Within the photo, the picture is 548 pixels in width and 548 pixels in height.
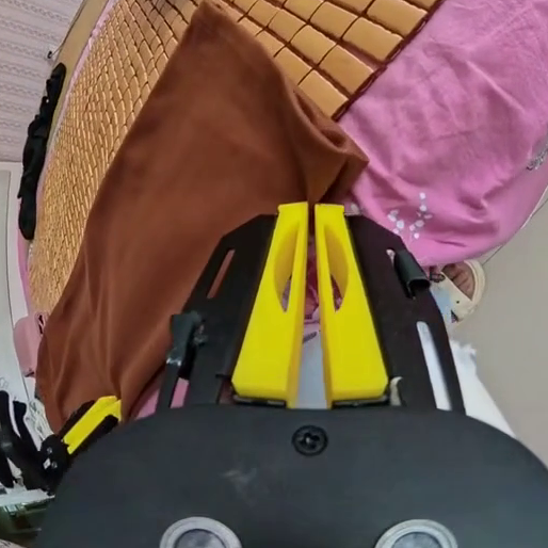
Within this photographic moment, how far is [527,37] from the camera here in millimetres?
82

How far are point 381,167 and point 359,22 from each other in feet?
0.318

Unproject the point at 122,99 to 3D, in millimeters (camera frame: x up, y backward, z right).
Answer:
(255, -383, -248)

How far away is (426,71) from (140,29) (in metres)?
0.489

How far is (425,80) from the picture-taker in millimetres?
120

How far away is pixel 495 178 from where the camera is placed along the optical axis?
0.438 feet

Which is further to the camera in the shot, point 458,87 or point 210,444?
point 458,87

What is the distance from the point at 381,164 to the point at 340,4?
12.2 cm

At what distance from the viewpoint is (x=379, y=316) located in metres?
0.074

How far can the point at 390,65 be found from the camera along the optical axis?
131mm

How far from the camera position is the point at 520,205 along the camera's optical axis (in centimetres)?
17.5

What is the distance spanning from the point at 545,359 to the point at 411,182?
59.4 centimetres

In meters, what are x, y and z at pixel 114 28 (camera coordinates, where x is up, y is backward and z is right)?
(0.507, -0.461, -0.378)

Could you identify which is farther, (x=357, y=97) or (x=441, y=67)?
(x=357, y=97)

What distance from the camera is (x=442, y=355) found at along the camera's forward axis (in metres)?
0.064

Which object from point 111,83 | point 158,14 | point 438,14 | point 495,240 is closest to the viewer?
point 438,14

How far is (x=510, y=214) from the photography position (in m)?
0.162

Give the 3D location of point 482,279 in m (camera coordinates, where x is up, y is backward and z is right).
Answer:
(-0.028, -0.479, 0.387)

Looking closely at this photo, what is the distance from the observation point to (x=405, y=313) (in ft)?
0.240

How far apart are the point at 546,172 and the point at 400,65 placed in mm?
208

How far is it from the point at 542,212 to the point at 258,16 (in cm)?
58.6

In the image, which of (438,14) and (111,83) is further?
(111,83)

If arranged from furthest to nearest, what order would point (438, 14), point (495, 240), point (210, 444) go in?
point (495, 240), point (438, 14), point (210, 444)
